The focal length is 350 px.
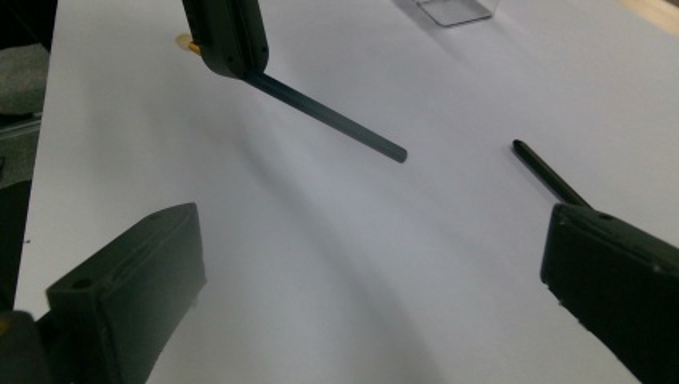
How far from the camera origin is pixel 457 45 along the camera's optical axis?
0.948ft

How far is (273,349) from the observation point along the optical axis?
154 mm

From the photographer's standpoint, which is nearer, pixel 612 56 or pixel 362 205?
pixel 362 205

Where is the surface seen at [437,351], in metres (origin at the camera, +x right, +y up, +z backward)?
(0.044, -0.070, -0.154)

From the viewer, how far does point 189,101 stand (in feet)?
0.814

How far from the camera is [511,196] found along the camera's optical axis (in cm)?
20.2

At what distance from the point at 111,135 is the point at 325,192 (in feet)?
0.494

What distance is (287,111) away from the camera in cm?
24.2

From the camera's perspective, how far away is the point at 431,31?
0.988 feet

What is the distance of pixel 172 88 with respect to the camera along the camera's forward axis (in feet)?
0.838

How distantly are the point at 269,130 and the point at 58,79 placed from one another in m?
0.175

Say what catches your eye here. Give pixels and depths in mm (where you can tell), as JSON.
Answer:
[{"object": "clear plastic compartment box", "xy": [454, 8]}, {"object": "black pen", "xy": [550, 175], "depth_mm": 205}]

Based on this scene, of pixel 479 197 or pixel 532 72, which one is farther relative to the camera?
pixel 532 72

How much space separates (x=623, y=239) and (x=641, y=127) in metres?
0.231

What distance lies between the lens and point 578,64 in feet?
0.898

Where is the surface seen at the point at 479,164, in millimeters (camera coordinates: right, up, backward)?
(88, 18, -216)

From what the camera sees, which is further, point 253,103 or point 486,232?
point 253,103

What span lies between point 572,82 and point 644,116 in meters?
0.051
